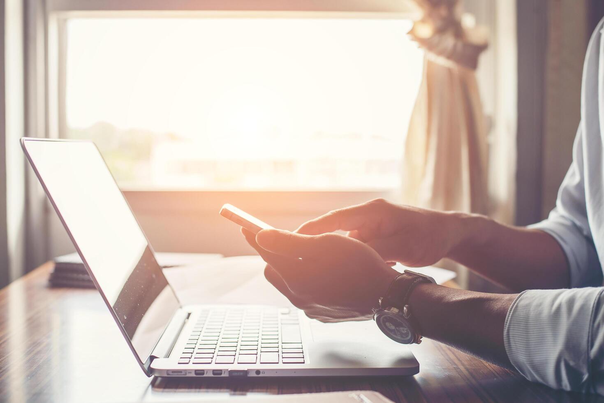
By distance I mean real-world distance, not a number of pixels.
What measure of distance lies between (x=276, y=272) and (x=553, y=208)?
3.30 feet

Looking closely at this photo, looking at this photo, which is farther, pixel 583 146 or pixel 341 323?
pixel 583 146

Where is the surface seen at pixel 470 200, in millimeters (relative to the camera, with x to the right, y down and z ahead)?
(477, -2, 1346)

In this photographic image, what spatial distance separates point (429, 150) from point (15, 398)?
1.14 metres

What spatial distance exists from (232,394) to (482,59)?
1.37 m

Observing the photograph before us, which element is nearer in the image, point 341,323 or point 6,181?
point 341,323

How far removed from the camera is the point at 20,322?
0.72 m

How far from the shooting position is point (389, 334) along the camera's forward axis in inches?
22.1

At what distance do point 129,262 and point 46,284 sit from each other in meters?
0.46

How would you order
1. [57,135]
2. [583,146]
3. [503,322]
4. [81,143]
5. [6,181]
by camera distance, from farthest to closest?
1. [57,135]
2. [6,181]
3. [583,146]
4. [81,143]
5. [503,322]

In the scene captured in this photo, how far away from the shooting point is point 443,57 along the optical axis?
1.33m

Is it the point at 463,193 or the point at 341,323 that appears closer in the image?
the point at 341,323

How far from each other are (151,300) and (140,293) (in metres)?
0.04

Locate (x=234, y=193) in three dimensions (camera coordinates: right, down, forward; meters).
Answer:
(-0.21, -0.02, 1.48)

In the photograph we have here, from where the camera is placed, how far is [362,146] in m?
1.57

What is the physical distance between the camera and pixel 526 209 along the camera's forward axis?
1350 mm

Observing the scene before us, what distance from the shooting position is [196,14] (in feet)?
4.86

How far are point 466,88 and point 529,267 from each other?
711 millimetres

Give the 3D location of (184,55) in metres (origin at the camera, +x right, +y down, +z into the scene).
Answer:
(-0.38, -0.47, 1.54)

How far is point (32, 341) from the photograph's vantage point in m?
0.63

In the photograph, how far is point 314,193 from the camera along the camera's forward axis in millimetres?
1487

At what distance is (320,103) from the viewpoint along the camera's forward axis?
157cm

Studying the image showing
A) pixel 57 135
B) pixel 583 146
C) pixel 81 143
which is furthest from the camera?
pixel 57 135
